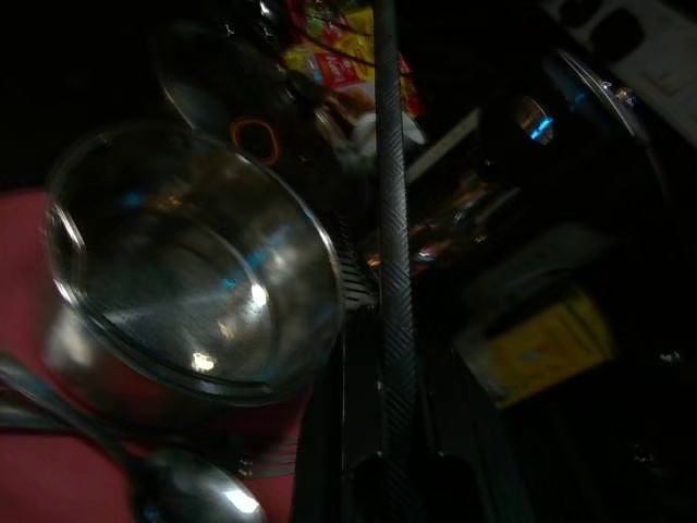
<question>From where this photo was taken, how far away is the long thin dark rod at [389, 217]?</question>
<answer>88 millimetres</answer>
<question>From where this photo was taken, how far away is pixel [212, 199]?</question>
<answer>243 millimetres</answer>
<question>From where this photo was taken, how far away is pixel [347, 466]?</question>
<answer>64 millimetres</answer>
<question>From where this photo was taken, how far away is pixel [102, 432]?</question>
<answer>180 millimetres</answer>
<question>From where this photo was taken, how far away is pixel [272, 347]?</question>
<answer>243 millimetres</answer>
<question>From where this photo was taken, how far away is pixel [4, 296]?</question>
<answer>184 millimetres</answer>
